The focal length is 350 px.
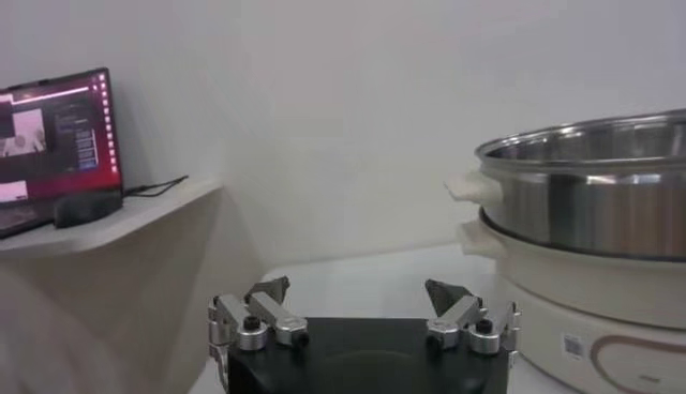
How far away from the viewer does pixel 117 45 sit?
27.53 inches

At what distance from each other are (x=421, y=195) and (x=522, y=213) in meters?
0.387

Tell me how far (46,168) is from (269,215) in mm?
461

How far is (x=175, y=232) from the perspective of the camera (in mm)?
770

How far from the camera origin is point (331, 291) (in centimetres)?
60.8

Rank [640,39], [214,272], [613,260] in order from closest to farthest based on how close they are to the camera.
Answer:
[613,260], [640,39], [214,272]

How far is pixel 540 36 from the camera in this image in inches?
24.00

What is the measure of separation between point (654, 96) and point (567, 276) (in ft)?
1.715

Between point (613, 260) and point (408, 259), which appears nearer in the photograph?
point (613, 260)

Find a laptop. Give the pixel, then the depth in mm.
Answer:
(59,139), 703 mm

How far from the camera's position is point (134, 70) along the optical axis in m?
0.705

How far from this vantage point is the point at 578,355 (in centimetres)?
30.0

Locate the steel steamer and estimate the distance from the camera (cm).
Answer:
(600, 182), 24.8 cm

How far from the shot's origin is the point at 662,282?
0.793 ft

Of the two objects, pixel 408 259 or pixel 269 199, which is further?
pixel 269 199

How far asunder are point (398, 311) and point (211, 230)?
450 mm

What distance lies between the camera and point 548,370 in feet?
1.094

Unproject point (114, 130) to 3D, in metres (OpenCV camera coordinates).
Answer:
(-0.452, -0.134, 0.685)

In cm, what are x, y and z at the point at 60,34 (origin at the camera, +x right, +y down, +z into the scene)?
(-57.7, -33.2, 70.9)
